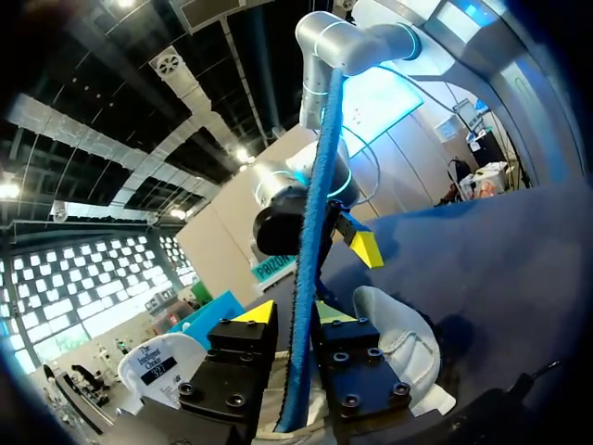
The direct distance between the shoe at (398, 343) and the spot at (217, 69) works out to 6.1 m.
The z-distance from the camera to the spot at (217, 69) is 3.7 m.
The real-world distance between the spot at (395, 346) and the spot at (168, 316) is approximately 4.0 m.
